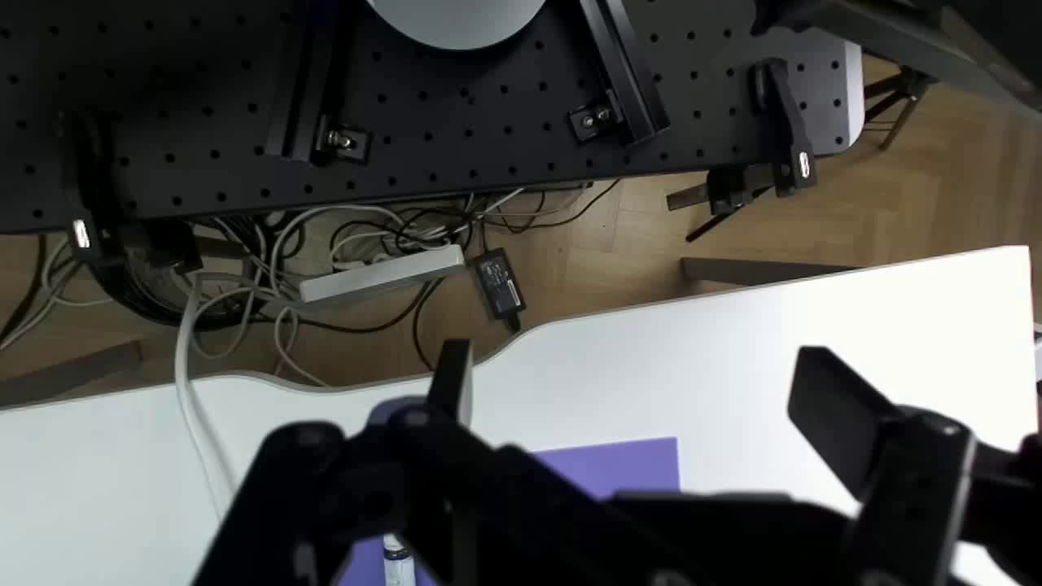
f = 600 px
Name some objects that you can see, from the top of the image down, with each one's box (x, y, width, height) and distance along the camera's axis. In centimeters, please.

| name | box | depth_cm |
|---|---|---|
| white power strip | [300, 244, 166, 63] | 112.2 |
| black power adapter | [471, 247, 56, 86] | 119.3 |
| purple sheet | [340, 438, 339, 148] | 53.2 |

